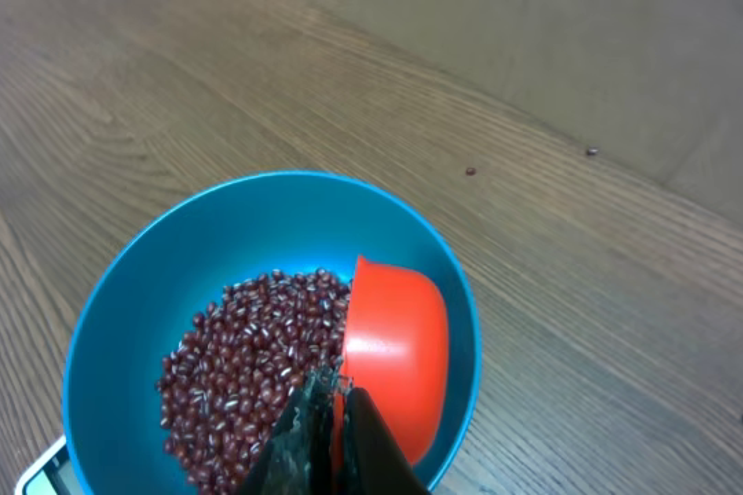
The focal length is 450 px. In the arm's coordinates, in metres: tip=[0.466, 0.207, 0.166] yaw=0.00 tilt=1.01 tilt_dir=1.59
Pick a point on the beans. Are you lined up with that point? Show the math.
Beans: at (257, 365)
Spot straight below the gripper: (354, 485)
Error right in the image: about -0.047 m
Error up in the image: about 0.049 m
Image right, in the arm's axes = (cos(yaw), sin(yaw)) = (cos(0.00), sin(0.00)) = (1.000, 0.000)
Image up, in the arm's axes = (-sin(yaw), cos(yaw)) = (0.000, 1.000)
Move = error right * image right + error up * image up = -0.047 * (1.000, 0.000) + 0.049 * (0.000, 1.000) = (-0.047, 0.049) m
Target = tip + move = (0.466, 0.207) + (-0.047, 0.049) = (0.419, 0.256) m
Distance to move = sqrt((-0.047)^2 + 0.049^2) = 0.068 m
Lined up (within 0.02 m)? 0.068 >= 0.02, so no
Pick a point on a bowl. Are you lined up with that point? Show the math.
Bowl: at (168, 277)
Spot straight below the gripper: (354, 485)
Error right in the image: about -0.094 m
Error up in the image: about 0.089 m
Image right, in the arm's axes = (cos(yaw), sin(yaw)) = (cos(0.00), sin(0.00)) = (1.000, 0.000)
Image up, in the arm's axes = (-sin(yaw), cos(yaw)) = (0.000, 1.000)
Move = error right * image right + error up * image up = -0.094 * (1.000, 0.000) + 0.089 * (0.000, 1.000) = (-0.094, 0.089) m
Target = tip + move = (0.466, 0.207) + (-0.094, 0.089) = (0.372, 0.296) m
Distance to move = sqrt((-0.094)^2 + 0.089^2) = 0.129 m
Lined up (within 0.02 m)? 0.129 >= 0.02, so no
